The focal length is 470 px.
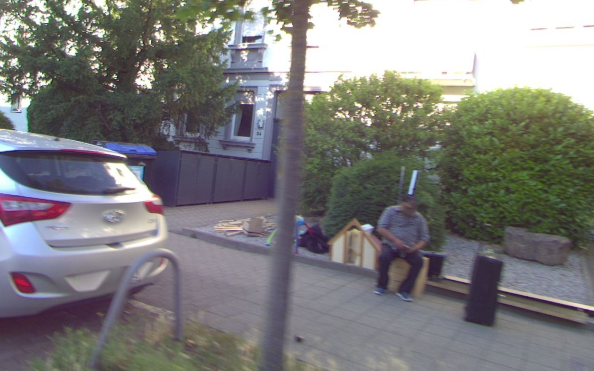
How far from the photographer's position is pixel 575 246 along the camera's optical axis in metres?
10.2

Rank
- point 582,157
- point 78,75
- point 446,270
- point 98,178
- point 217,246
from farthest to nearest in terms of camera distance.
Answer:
point 78,75
point 582,157
point 217,246
point 446,270
point 98,178

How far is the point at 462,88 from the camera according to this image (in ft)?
43.7

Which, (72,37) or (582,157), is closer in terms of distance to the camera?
(582,157)

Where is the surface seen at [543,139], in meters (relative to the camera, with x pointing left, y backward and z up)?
(-4.72, -9.25, 0.86)

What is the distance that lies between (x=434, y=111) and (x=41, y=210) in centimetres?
802

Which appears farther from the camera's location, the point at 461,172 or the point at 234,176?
the point at 234,176

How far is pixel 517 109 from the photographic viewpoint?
32.7 feet

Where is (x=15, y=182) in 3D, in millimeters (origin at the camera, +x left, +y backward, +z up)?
(2010, -3227, 20)

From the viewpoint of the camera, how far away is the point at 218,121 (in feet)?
45.0

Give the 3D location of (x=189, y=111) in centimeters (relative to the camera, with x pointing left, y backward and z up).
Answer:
(310, -1325, 207)

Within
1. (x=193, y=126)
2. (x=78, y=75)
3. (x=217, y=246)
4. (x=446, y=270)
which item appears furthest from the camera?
(x=193, y=126)

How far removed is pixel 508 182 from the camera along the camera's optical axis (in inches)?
373

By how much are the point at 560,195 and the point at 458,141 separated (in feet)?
7.20

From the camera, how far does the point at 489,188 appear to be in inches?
380

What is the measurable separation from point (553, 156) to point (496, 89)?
7.68 ft

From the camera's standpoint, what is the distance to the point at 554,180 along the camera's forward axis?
9.19 meters

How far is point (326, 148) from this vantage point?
924cm

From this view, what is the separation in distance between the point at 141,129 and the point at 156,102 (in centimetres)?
132

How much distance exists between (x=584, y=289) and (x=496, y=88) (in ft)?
19.0

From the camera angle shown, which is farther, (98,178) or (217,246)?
(217,246)

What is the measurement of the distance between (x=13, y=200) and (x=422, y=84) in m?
8.65

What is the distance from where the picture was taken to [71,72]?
10183 millimetres
